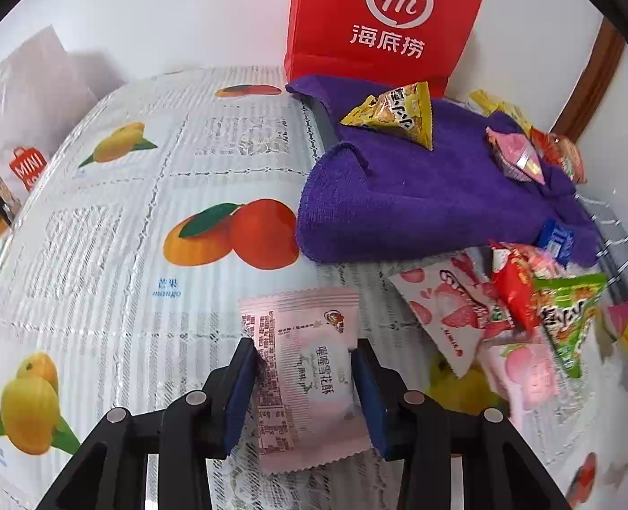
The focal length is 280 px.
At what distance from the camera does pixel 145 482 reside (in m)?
0.047

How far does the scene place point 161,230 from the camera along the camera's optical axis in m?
0.153

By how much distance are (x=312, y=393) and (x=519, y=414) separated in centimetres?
11.7

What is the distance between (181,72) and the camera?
1.070 feet

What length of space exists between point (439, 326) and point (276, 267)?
93 millimetres

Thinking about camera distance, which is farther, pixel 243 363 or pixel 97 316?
pixel 97 316

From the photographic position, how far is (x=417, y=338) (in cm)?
13.8

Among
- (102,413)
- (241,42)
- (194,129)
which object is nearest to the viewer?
(102,413)

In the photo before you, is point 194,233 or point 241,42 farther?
point 241,42

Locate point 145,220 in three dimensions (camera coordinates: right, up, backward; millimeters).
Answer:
(-110, 24, -156)

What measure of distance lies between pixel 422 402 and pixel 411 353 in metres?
0.065

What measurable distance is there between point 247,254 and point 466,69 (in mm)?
534

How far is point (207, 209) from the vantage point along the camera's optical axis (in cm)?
16.7

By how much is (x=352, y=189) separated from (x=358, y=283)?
5.1 cm

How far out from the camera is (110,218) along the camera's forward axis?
0.153 metres

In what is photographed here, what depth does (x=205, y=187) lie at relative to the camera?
17.8 centimetres

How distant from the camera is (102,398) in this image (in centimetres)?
9.2

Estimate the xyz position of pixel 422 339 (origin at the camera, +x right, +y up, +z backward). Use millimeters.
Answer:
(60, -45, -138)

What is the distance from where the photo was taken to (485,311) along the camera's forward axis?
0.132m

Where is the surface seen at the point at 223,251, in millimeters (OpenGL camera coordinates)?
(-51, 2, -150)

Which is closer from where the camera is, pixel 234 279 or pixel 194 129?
pixel 234 279

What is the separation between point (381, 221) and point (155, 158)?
18.5cm

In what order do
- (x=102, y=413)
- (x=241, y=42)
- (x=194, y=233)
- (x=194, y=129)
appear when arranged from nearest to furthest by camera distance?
1. (x=102, y=413)
2. (x=194, y=233)
3. (x=194, y=129)
4. (x=241, y=42)
